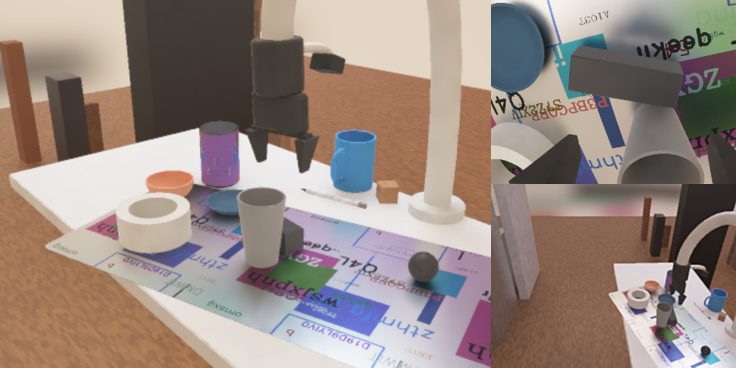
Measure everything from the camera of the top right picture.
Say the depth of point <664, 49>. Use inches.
9.7 in
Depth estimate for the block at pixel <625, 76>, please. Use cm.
22.6 cm
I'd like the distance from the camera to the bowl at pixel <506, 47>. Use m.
0.259 m
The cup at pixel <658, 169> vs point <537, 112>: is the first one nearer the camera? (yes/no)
yes
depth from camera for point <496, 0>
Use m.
0.243 m
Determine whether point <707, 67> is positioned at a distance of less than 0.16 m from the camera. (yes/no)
no
